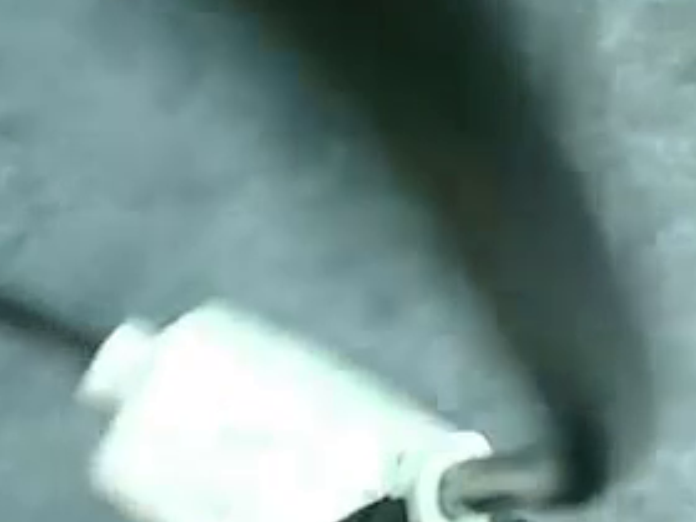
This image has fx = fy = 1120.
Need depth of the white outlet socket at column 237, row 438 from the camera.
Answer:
The range from the camera to the white outlet socket at column 237, row 438 is 16.4 cm.
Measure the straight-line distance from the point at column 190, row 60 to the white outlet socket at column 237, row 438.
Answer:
The actual distance between the point at column 190, row 60 and the white outlet socket at column 237, row 438 is close to 5.5 cm.
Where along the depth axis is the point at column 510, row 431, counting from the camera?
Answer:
Relative to the camera, the point at column 510, row 431 sits at a depth of 17.2 cm.
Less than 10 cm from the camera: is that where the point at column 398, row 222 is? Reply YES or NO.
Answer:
NO
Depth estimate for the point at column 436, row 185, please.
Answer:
From the lens, the point at column 436, row 185 is about 16.5 cm away.
